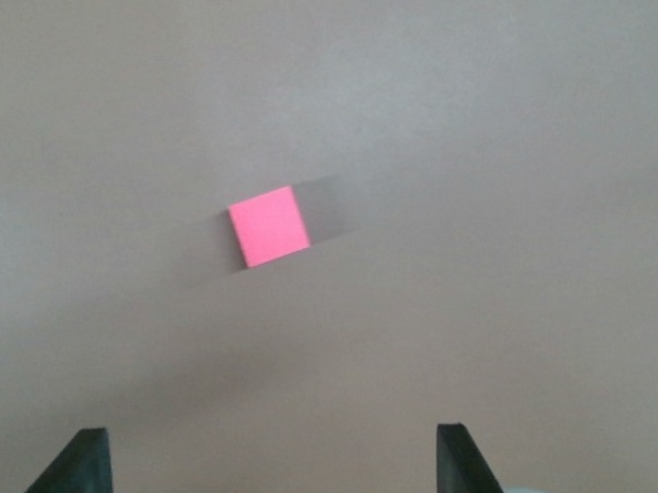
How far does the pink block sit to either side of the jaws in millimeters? Left by 25 mm
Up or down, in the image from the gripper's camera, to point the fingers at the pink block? Up
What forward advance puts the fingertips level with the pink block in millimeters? 348 mm
